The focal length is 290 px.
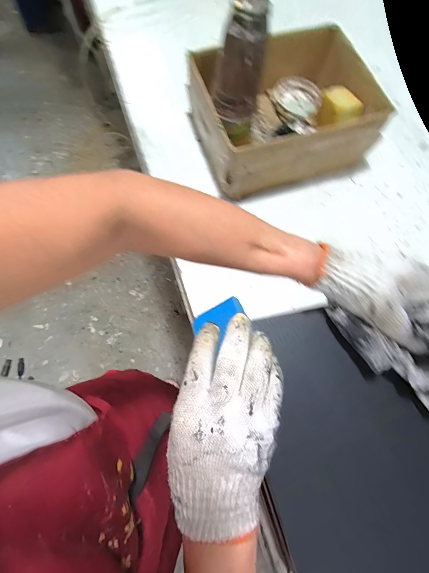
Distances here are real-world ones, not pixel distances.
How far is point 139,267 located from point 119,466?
3.848 ft

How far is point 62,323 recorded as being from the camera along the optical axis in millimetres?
1326

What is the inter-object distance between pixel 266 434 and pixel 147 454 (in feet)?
0.87

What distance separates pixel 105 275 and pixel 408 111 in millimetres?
1278

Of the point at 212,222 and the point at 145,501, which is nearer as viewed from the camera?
the point at 212,222

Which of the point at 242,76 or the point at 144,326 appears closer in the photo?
the point at 242,76

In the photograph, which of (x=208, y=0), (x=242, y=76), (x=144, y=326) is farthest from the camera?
(x=144, y=326)

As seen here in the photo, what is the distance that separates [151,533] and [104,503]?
0.616ft

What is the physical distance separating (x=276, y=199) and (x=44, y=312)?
48.24 inches

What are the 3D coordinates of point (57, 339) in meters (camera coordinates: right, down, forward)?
(-0.710, 0.239, 1.299)

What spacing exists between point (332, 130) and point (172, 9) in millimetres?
627

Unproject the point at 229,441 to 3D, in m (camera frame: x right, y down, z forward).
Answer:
(0.010, 0.102, 0.189)

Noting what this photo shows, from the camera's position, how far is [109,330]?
132.1cm

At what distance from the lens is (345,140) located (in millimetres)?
511

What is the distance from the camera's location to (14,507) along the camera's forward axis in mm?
165

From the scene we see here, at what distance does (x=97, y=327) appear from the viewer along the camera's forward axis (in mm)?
1324

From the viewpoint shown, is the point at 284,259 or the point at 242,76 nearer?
the point at 284,259

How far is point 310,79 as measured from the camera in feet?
2.12

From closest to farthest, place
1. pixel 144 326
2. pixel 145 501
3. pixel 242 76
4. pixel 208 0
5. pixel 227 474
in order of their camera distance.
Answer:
1. pixel 227 474
2. pixel 145 501
3. pixel 242 76
4. pixel 208 0
5. pixel 144 326

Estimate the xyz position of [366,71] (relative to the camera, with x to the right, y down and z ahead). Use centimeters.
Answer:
(27.8, -39.1, 52.4)

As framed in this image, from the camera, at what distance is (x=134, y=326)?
4.339 feet

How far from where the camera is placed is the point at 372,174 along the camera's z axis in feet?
1.96

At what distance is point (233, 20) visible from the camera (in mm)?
414
